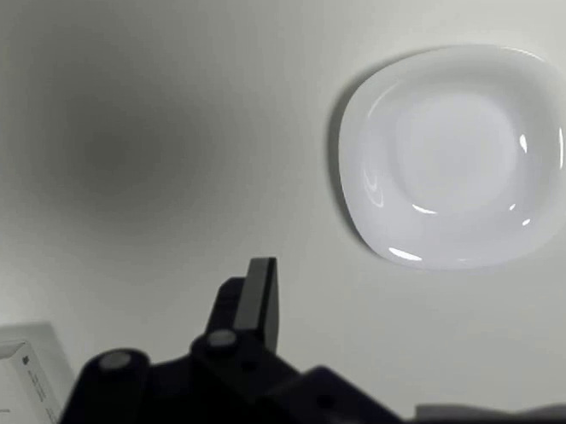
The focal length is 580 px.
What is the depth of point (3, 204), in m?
0.64
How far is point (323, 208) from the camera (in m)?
0.60
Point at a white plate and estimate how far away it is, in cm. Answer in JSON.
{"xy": [458, 155], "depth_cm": 56.1}
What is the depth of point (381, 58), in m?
0.54
